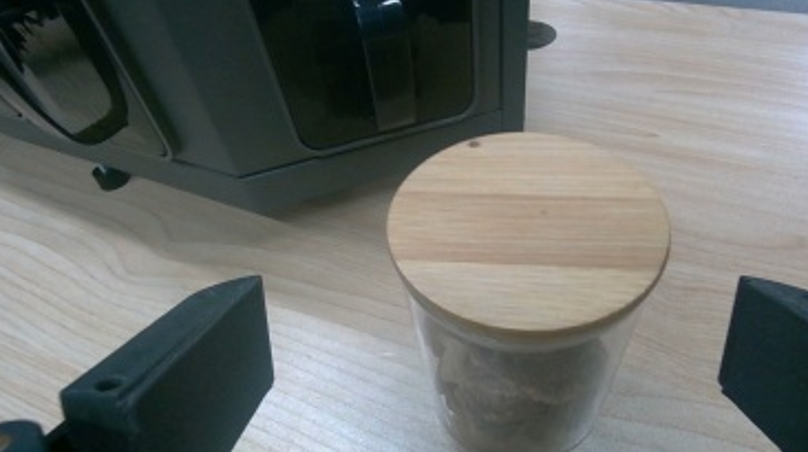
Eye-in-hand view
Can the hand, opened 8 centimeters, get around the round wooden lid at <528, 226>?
Yes
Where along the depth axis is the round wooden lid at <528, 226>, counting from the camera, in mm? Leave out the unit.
104
